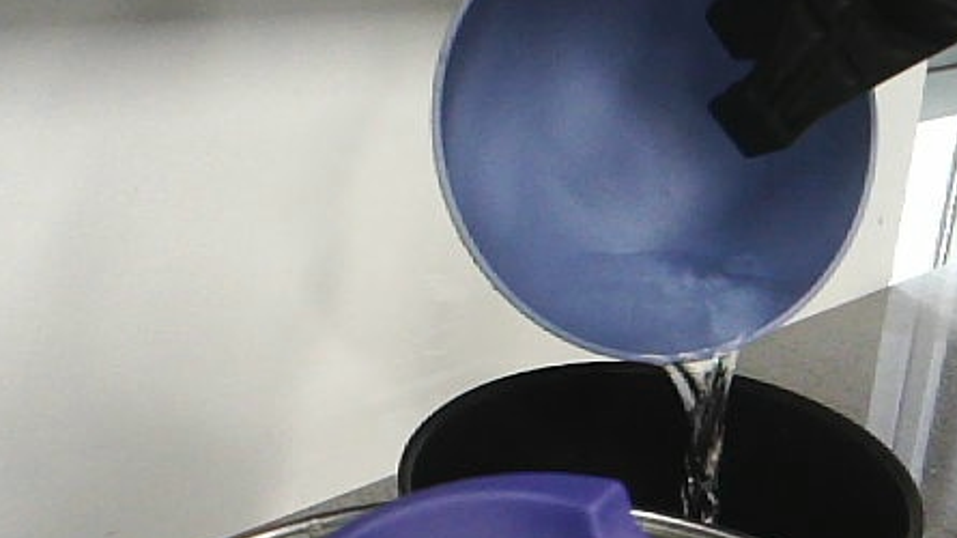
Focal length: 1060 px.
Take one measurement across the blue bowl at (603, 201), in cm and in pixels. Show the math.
Real span: about 14.3 cm
Edges: (435, 136), (872, 136)
Span in the image = 872 - 435 = 437 px
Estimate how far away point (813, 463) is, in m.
0.41
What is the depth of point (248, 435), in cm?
54.2
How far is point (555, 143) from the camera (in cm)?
38.1
